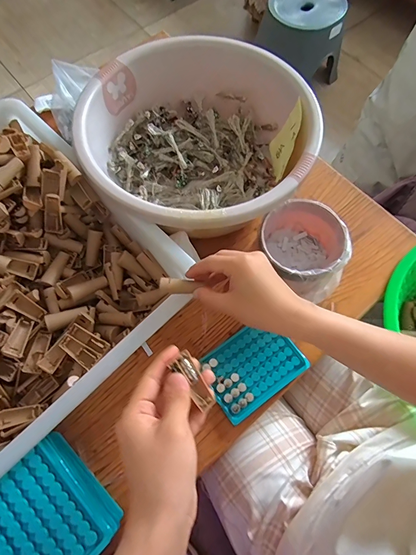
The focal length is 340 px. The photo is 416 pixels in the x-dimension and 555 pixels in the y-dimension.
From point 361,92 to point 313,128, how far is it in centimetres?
111.8

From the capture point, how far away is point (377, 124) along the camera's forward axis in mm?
930

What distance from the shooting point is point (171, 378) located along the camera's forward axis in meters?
0.278

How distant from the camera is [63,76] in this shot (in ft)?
1.839

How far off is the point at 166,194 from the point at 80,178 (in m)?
0.145

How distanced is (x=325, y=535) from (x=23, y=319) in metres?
0.429

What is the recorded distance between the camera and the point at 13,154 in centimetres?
40.2

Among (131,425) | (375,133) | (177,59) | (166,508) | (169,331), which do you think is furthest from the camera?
(375,133)

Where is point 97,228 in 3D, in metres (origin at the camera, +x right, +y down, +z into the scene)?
(-0.152, -0.068, 0.468)

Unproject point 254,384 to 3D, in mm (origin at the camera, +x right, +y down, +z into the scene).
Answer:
(63, 143, 455)

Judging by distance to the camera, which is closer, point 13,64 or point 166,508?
point 166,508

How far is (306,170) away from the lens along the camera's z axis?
0.430 metres

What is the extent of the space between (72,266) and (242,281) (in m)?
0.248

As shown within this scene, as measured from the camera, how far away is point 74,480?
1.151ft

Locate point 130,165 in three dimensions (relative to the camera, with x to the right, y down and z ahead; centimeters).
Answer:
(-12.2, -17.6, 53.3)

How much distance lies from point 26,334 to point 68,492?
178 millimetres

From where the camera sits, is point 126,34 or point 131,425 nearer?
point 131,425

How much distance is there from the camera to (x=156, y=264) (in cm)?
44.1

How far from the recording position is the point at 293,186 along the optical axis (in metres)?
0.424

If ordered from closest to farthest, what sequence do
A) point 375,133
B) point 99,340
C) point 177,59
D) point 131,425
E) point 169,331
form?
point 131,425, point 99,340, point 169,331, point 177,59, point 375,133

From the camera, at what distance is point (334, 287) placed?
0.497 meters

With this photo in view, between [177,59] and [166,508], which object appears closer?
[166,508]

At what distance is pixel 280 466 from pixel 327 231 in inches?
12.88
